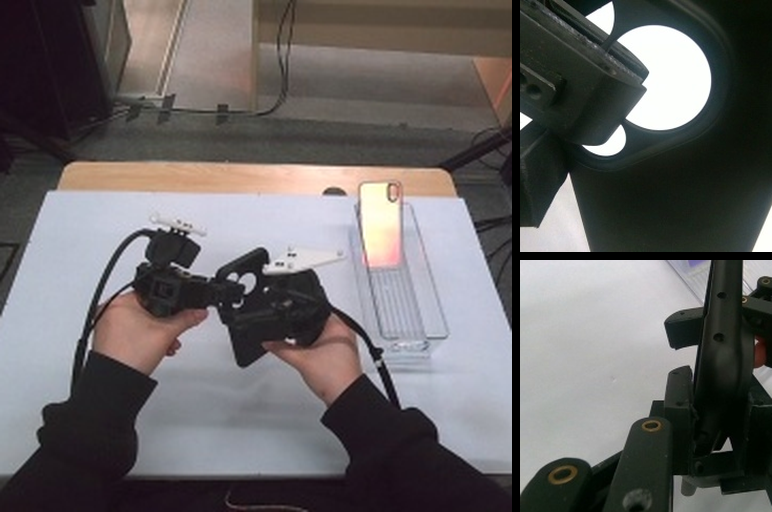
Input: So how far away from us is the case at <720, 362> in this picture? Measure in metres. A rough figure will do.
Output: 0.08 m or so.
Input: Guess how far pixel <639, 310> is from the lens. Measure in metres. A rough figure will do.
Output: Pixel <639, 310> sits about 0.30 m away.
Input: Does pixel <747, 348> or pixel <762, 494> sit farther from the camera?
Output: Pixel <762, 494>, by depth.
Input: For this image, determine the depth of pixel <542, 298>. Measure in metres. A rough figure will do.
Output: 0.27 m.
Input: How far do you reckon pixel <747, 348> is from pixel <762, 494>? Measure in metres. A rough figure will do.
Output: My estimate is 0.24 m.
Input: Say how far the case at <720, 362> is from pixel <639, 310>. Measure in metres. A rough figure will do.
Output: approx 0.24 m
Input: Depth reading at pixel <750, 319>? Measure in metres. A rough figure will do.
Output: 0.14 m.
Input: Judging from the image, how far is pixel <677, 324> from pixel <542, 298>? Measure in metres. A rough figure will do.
Output: My estimate is 0.18 m.
